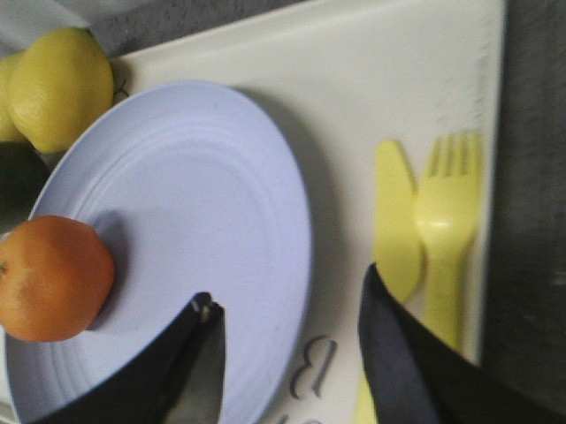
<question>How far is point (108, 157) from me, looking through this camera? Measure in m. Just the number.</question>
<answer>0.322</answer>
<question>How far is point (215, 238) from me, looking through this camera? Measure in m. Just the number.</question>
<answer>0.253</answer>
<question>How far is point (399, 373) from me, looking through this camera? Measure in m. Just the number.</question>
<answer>0.081</answer>
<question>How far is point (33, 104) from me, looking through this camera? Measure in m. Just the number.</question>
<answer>0.295</answer>
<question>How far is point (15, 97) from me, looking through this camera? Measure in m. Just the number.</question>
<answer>0.300</answer>
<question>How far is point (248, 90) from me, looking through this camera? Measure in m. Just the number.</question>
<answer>0.270</answer>
